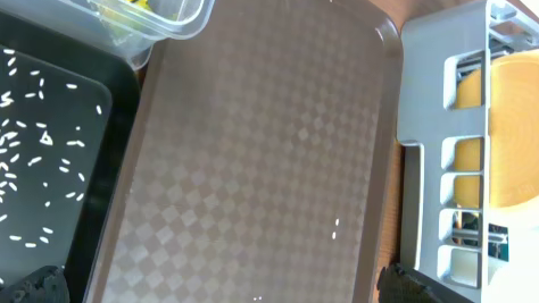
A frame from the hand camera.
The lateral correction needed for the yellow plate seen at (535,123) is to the right.
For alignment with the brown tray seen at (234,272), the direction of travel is right.
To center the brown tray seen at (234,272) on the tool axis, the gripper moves 12 millimeters to the right and 171 millimeters down.
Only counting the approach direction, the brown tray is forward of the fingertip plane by 182 millimeters.
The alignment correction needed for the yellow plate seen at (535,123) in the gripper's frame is 304 millimeters to the right and 57 millimeters down.
